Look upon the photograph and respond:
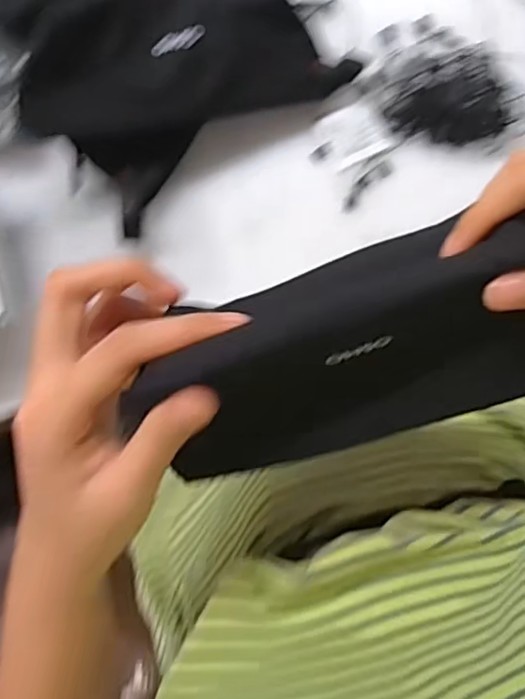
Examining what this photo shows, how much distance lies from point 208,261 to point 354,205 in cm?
11.4

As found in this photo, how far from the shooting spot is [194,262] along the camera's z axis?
0.440 meters

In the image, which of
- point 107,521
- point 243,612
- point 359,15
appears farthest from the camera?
point 359,15

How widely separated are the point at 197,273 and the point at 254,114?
0.122m

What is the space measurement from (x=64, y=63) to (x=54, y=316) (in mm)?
185

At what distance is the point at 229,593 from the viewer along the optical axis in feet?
1.103

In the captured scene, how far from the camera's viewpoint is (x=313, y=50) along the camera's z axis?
1.212 feet

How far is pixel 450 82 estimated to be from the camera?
1.251 feet

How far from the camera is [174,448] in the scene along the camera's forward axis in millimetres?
250

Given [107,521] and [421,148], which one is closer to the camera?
[107,521]

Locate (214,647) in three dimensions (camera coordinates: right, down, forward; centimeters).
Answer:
(-1.8, 13.2, 32.3)

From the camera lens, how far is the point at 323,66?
14.75 inches

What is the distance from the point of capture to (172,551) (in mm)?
480

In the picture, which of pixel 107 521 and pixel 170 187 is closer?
pixel 107 521

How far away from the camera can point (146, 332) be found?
23.9 cm

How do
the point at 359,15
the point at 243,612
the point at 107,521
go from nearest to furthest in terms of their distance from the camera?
the point at 107,521
the point at 243,612
the point at 359,15

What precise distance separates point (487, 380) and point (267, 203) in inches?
8.76

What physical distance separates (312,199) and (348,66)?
9.7 centimetres

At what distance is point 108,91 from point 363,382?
0.820ft

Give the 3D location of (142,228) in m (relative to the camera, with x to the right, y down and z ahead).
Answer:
(-0.082, -0.088, 0.425)

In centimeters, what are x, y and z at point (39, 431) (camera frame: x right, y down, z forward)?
(-8.1, 2.6, 25.2)

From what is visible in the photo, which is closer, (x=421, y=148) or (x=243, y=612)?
(x=243, y=612)

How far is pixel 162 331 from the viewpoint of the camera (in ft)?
0.785
